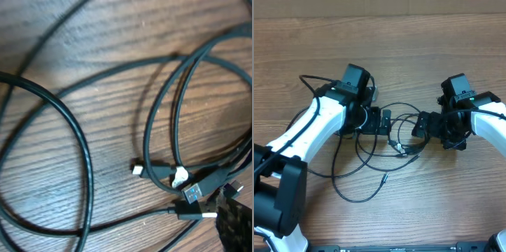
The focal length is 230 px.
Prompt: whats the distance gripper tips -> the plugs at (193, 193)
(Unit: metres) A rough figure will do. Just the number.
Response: 0.10

